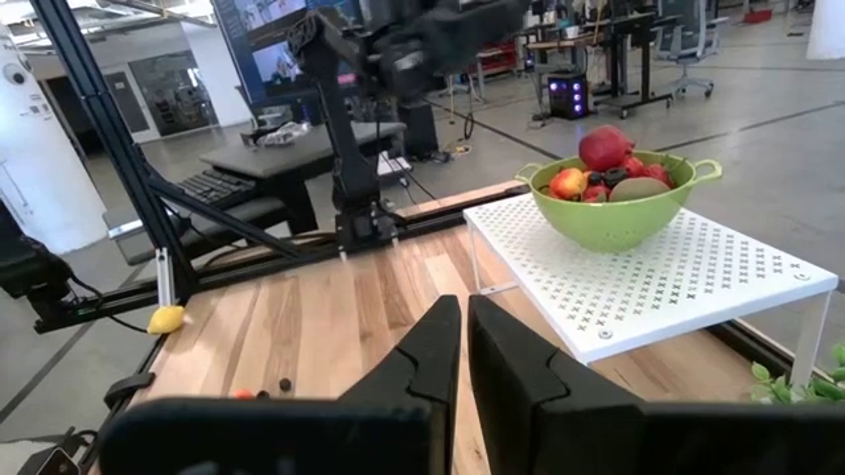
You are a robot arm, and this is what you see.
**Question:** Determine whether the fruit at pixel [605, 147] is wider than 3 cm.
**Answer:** yes

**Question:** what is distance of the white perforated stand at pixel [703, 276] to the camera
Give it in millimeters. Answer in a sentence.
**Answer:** From the viewpoint of this photo, the white perforated stand at pixel [703, 276] is 372 mm away.

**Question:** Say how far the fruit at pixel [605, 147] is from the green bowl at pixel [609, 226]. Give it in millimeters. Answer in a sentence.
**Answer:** A straight line from the fruit at pixel [605, 147] to the green bowl at pixel [609, 226] would be 104 mm long.

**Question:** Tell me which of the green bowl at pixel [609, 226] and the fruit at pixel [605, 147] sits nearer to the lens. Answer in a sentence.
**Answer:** Of the two, the green bowl at pixel [609, 226] and the fruit at pixel [605, 147], the one nearest the camera is the green bowl.

